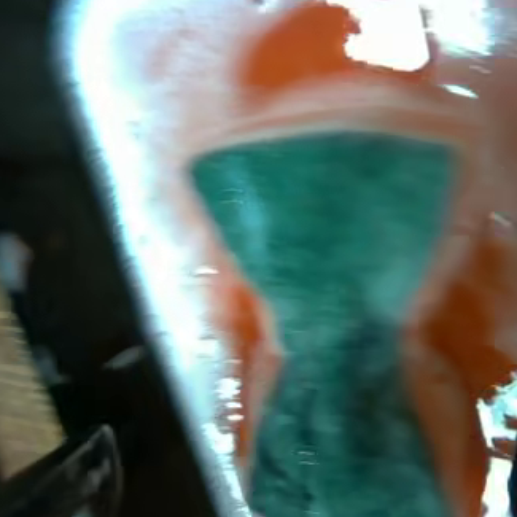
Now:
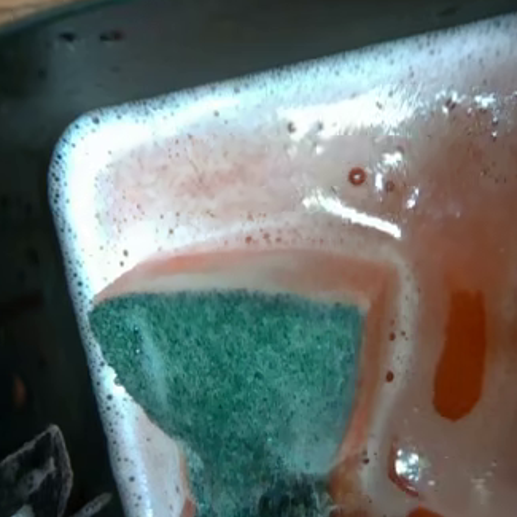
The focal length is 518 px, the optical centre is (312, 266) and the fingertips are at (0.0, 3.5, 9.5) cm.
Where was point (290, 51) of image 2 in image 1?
out of view
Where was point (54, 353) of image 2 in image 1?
[75, 213]
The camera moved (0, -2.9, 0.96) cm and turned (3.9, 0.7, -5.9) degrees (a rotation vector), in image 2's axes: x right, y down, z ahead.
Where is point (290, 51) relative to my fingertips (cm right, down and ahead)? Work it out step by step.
In image 1: out of view, so can't triangulate
Depth by eye ~ 8.9 cm
Right of the camera = (x - centre x) * depth / focal length = (290 - 312) * 8.9 / 518 = -0.4 cm
Down from the camera = (y - centre y) * depth / focal length = (51 - 266) * 8.9 / 518 = -3.7 cm
From the fingertips = (right, down, depth) - fingertips = (-0.4, -3.7, 8.9) - (0.0, 3.5, 9.5) = (-0.4, -7.2, -0.6) cm
Between the fingers? no
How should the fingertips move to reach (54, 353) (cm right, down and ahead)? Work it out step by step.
In image 1: (75, 213)
Lens distortion: small
Corrected for the turn = (75, 213) rotated by (-3.9, -0.7, 5.9) degrees = (74, 224)
Parallax in y = 224 - 353 = -129 px
Pixels from centre = 224 - 266 = -42 px
Depth = (focal length * move down - pixels from centre * move ahead) / parallax = (518 * (-2.9) - (-42) * 0.96) / (-129) = (-1502.2 - (-40.32)) / (-129) = -1461.88 / (-129) = 11.3 cm
Right of the camera = (x - centre x) * depth / focal length = (54 - 312) * 11.3 / 518 = -5.6 cm
Down from the camera = (y - centre y) * depth / focal length = (353 - 266) * 11.3 / 518 = 1.9 cm
From the fingertips = (right, down, depth) - fingertips = (-5.6, 1.9, 11.3) - (0.0, 3.5, 9.5) = (-5.6, -1.6, 1.8) cm
Between the fingers? no
